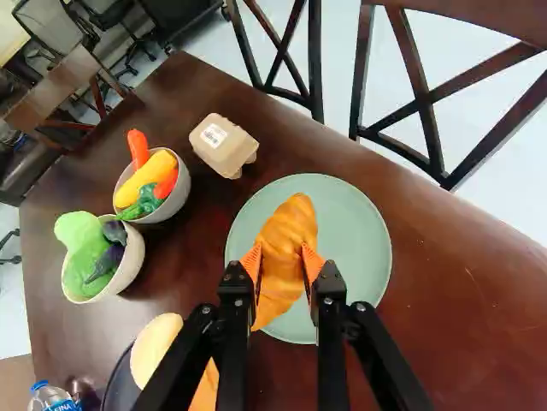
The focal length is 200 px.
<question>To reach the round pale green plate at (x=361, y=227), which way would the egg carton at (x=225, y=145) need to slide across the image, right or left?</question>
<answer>Right.</answer>
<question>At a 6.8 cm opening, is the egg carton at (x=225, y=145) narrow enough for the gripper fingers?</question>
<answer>No.</answer>
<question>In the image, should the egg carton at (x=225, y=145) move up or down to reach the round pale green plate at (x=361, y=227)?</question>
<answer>Down.</answer>
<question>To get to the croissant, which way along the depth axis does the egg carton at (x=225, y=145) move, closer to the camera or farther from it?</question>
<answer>Closer.</answer>
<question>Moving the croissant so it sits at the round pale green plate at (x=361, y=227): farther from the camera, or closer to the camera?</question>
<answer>Farther.</answer>
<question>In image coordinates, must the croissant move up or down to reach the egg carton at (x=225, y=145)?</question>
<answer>Up.</answer>
